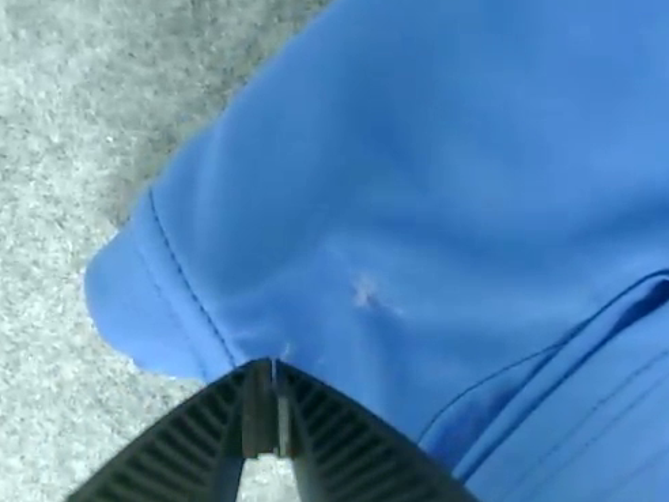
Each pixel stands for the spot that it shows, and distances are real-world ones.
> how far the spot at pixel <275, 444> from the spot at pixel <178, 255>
4.5 cm
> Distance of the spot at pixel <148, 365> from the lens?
14.2 cm
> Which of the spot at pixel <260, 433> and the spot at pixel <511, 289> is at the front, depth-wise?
the spot at pixel <260, 433>
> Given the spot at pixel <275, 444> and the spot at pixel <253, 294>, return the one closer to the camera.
the spot at pixel <275, 444>
